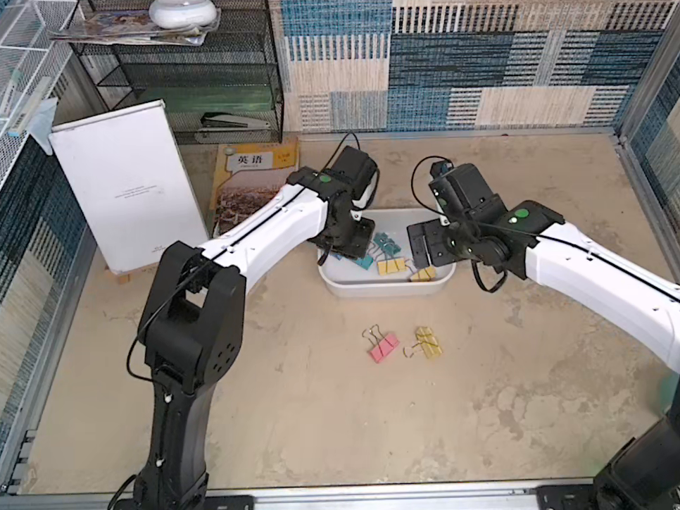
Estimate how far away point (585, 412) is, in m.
0.843
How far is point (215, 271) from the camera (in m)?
0.546
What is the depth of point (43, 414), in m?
0.854
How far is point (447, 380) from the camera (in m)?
0.879
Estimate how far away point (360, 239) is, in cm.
85.5
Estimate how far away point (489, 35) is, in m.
1.079
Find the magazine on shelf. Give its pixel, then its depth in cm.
(136, 27), 91.7 cm
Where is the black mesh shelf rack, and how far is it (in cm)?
(223, 89), 111.5 cm
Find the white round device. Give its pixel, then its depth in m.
(184, 12), 0.881 m
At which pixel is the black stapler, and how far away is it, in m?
(215, 118), 1.124 m
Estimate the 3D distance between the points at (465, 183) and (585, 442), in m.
0.478
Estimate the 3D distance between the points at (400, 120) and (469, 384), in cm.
61.6
